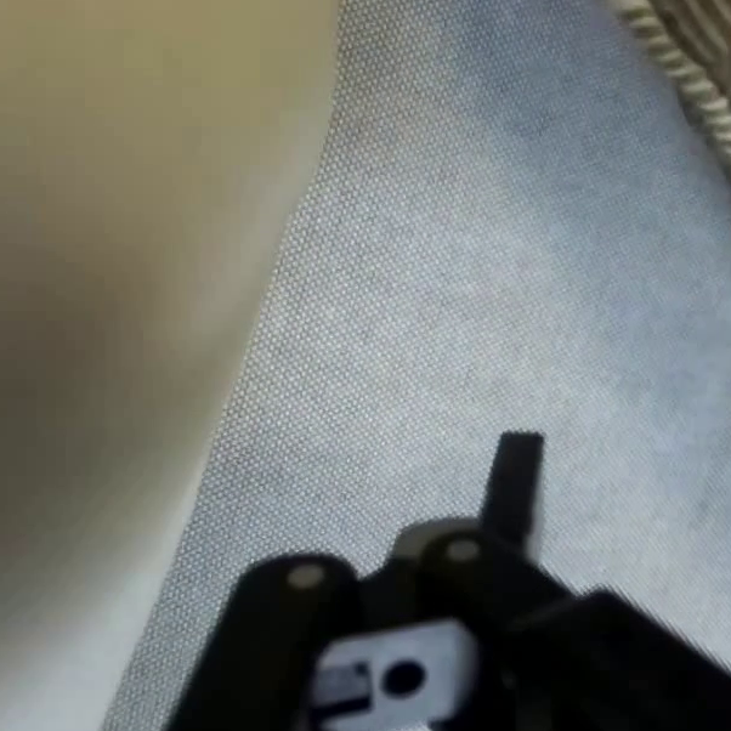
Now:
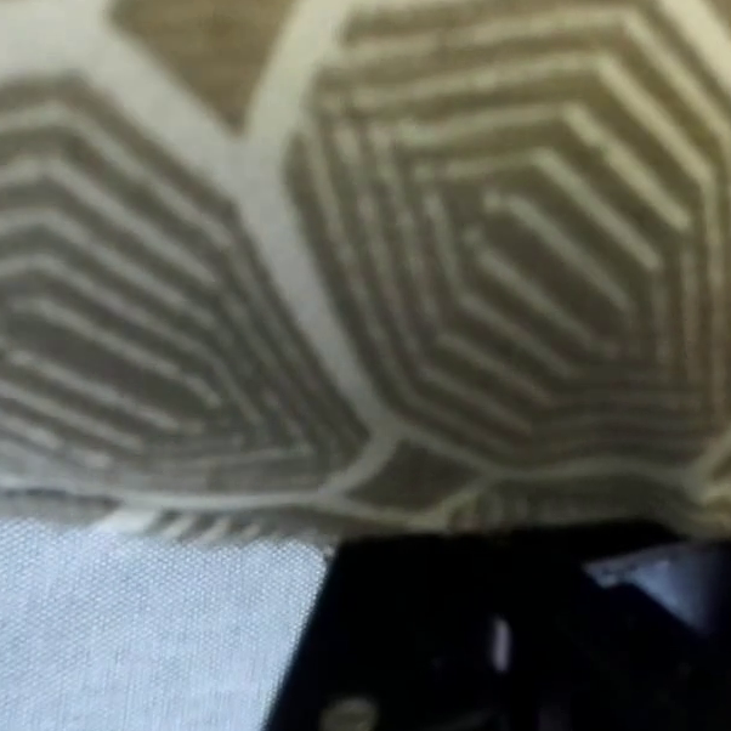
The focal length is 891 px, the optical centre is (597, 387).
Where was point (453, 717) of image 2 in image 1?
on the gripper
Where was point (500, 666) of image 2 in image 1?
on the gripper
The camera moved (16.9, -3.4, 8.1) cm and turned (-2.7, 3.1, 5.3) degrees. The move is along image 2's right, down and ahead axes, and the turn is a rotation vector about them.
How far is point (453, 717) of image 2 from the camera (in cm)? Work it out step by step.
In image 1: it moves with the camera, so can't triangulate
Estimated depth ≈ 8.7 cm
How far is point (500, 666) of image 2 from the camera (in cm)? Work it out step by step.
In image 1: it moves with the camera, so can't triangulate
Estimated depth ≈ 9.6 cm
